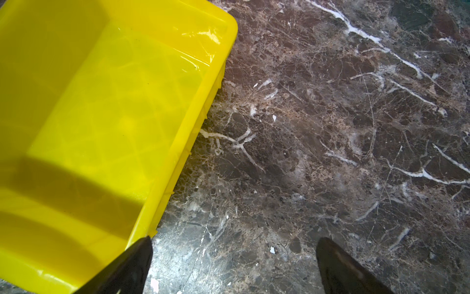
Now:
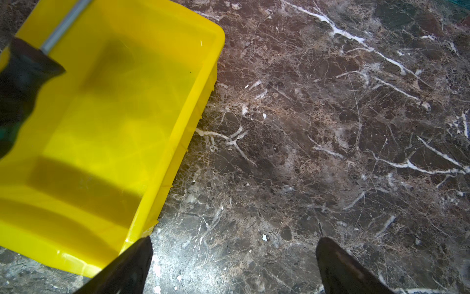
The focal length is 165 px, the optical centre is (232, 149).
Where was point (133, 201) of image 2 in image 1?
[129, 208]
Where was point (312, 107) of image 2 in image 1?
[325, 110]
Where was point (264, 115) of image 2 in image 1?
[274, 116]
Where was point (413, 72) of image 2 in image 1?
[430, 76]
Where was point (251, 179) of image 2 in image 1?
[259, 186]
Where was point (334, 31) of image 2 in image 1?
[349, 29]
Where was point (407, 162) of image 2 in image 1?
[422, 171]
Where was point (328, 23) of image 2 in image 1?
[342, 20]
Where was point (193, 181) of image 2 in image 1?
[196, 187]
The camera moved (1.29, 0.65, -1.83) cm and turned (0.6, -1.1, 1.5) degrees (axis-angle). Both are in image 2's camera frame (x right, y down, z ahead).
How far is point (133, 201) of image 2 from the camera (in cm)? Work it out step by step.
Same point in image 1: (129, 208)
Lens distortion: small
Without the rotation = (129, 208) rotated by (-0.6, 1.1, -1.5) degrees = (135, 212)
Shift in y = 212 - 201 = 11 px
Pixels from centre = 212 - 149 = 63 px
Depth = (focal length * move down - pixels from centre * move ahead) / shift = (165 * 0.65 - 63 * (-1.83)) / 11 = (107.25 - (-115.29)) / 11 = 222.54 / 11 = 20.2 cm
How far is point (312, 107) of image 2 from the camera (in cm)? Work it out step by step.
Same point in image 1: (325, 110)
Lens distortion: small
Without the rotation = (325, 110) rotated by (-0.6, 1.1, -1.5) degrees = (328, 109)
Shift in x = 328 - 312 = 16 px
Pixels from centre = 328 - 232 = 96 px
Depth = (focal length * move right - pixels from centre * move ahead) / shift = (165 * 1.29 - 96 * (-1.83)) / 16 = (212.85 - (-175.68)) / 16 = 388.53 / 16 = 24.3 cm
